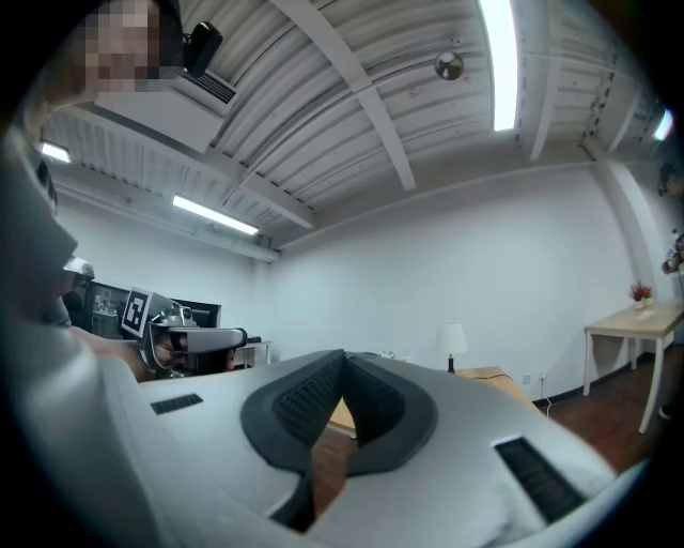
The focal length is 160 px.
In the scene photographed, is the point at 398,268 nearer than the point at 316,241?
Yes

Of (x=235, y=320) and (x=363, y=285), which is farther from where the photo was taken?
(x=235, y=320)

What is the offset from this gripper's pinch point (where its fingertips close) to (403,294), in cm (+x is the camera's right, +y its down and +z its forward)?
(69.8, 23.6, 160.1)

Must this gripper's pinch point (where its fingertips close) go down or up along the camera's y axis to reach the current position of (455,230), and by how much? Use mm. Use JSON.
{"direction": "up", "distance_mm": 452}

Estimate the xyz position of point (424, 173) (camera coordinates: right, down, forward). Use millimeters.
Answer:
(1004, -1128, 1651)

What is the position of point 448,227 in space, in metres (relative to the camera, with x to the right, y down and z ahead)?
(1.154, -0.441, 1.528)

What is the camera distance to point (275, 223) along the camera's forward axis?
9.843 ft

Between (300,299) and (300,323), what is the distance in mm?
401

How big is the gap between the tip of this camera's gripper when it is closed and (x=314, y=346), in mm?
2451

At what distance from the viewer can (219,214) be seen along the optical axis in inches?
65.64

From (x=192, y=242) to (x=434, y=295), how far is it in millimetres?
3977

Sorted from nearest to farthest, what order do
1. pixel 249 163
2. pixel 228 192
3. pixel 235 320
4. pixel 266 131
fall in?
pixel 266 131
pixel 249 163
pixel 228 192
pixel 235 320

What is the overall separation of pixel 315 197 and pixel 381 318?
6.341 feet

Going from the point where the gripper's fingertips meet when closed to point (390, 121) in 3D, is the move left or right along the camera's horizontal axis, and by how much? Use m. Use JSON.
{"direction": "right", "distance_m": 0.411}

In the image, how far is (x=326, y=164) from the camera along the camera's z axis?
5.776 ft

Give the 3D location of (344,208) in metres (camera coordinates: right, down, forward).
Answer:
(0.060, -0.893, 2.316)

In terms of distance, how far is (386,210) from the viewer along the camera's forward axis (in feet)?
6.641

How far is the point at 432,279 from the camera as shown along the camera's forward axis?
1559mm

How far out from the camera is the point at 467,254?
1379 millimetres

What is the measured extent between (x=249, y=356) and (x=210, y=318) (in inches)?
44.35

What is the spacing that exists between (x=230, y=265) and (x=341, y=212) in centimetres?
255.3

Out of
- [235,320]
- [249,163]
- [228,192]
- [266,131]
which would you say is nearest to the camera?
[266,131]

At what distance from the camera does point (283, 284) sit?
116.68 inches

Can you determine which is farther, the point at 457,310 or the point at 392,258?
the point at 392,258

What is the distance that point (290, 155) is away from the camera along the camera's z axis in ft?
5.248

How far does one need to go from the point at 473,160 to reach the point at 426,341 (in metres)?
2.040

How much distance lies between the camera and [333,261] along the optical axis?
2.361 m
